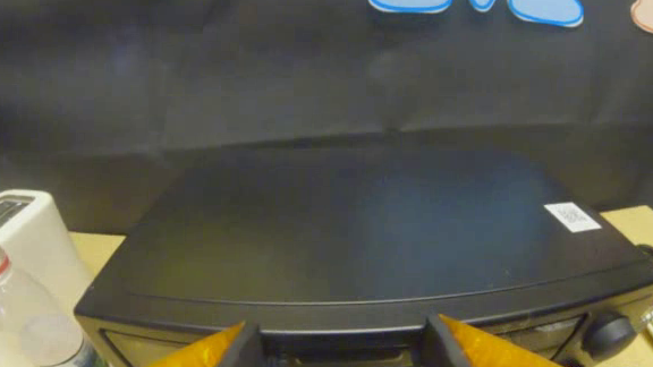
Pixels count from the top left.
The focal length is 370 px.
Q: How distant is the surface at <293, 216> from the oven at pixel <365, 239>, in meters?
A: 0.05
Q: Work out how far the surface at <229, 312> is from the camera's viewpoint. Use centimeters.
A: 15
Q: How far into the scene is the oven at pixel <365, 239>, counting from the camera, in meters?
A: 0.20
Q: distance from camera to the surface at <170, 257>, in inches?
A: 7
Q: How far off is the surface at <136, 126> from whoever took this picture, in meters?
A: 0.45
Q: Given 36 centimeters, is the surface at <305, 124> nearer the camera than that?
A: nope
